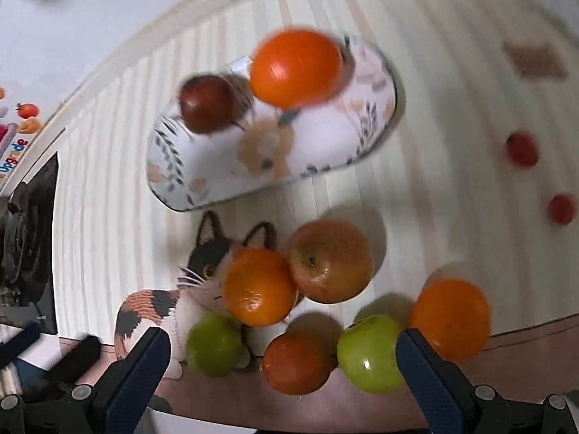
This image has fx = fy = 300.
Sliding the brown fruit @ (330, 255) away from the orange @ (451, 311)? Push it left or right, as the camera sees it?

Left.

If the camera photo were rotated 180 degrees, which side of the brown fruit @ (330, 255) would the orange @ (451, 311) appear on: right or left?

Left.

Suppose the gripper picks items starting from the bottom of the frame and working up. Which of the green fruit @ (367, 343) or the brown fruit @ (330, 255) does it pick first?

The green fruit.

